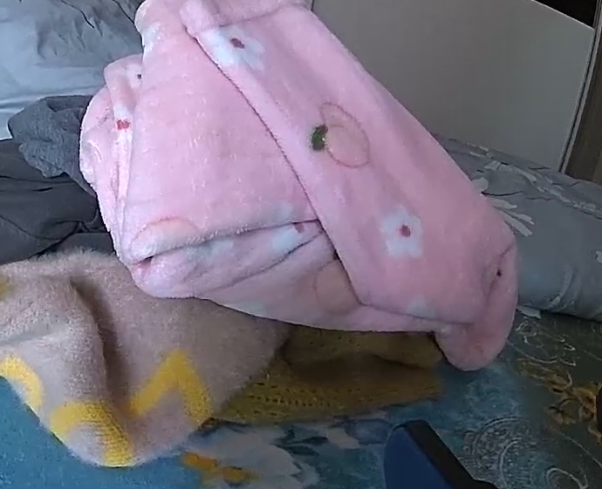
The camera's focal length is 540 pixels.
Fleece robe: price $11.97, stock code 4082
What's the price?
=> $11.97
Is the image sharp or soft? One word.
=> Soft
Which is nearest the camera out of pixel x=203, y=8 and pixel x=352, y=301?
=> Pixel x=203, y=8.
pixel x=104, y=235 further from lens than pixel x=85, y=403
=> Yes.
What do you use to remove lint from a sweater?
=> A lint roller
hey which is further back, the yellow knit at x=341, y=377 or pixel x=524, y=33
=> Pixel x=524, y=33.
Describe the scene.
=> A plush pink item with white flowers and fruit designs sits in a loose bundle on a bed. Fuzzy and mustard-coloured knitwear lies beneath it, with dark grey fabric behind. The bedding is patterned, and a pale panel stands in the background.
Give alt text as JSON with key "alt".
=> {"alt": "A folded pink fleece item with white flowers lying on knitwear on a bed"}
